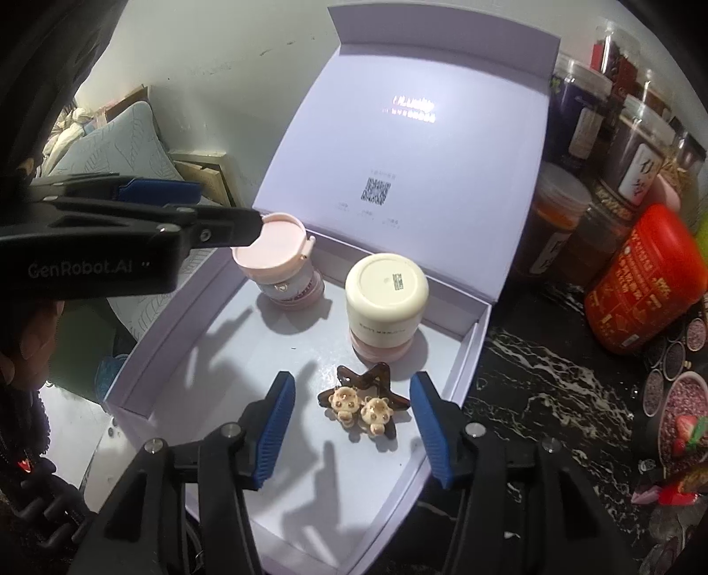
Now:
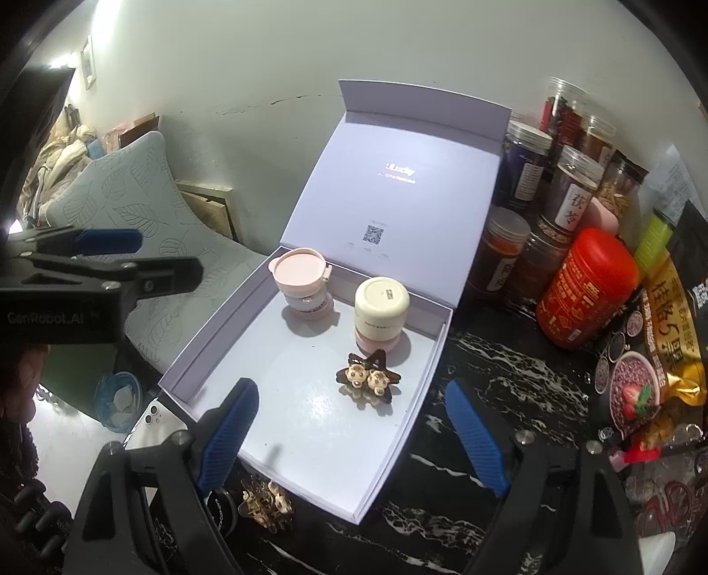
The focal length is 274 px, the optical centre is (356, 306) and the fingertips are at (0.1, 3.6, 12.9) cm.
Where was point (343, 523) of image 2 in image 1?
out of view
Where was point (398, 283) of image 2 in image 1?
[411, 263]
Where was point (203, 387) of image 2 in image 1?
[160, 398]
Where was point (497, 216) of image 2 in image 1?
[551, 175]
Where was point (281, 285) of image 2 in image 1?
[244, 269]
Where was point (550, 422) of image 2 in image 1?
[591, 451]
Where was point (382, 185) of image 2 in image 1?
[388, 124]
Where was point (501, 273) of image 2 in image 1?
[550, 252]
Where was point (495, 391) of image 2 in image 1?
[534, 413]
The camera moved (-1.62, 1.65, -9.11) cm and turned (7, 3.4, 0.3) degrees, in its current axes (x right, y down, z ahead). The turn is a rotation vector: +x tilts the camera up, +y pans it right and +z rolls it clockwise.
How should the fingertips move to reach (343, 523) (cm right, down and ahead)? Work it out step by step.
Match in image 1: out of view, so can't triangulate
Estimated depth: about 18.9 cm
Right of the camera: about -1.2 cm
Down from the camera: about 19.5 cm
Offset = (right, down, depth) - fingertips = (-1.2, 19.5, 18.9) - (0.1, 3.6, 12.9) = (-1.3, 15.9, 6.0) cm
Between the fingers? no
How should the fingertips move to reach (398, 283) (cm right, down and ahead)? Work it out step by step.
Match in image 1: (411, 263)
Lens distortion: small
With the camera's turn undone = (411, 263) rotated by (-7, -3.4, -0.3) degrees = (394, 297)
Shift in y = 297 - 283 = 14 px
Pixels from centre = 297 - 306 = -9 px
Depth = (focal length * move down - pixels from centre * move ahead) / shift = (274 * 1.65 - (-9) * (-9.11)) / 14 = (452.1 - 81.99) / 14 = 370.11 / 14 = 26.4 cm
Right of the camera = (x - centre x) * depth / focal length = (398 - 356) * 26.4 / 274 = 4.0 cm
Down from the camera = (y - centre y) * depth / focal length = (283 - 306) * 26.4 / 274 = -2.2 cm
Offset = (right, down, depth) - fingertips = (4.0, -2.2, 26.4) - (0.1, 3.6, 12.9) = (3.9, -5.8, 13.5) cm
Between the fingers? no
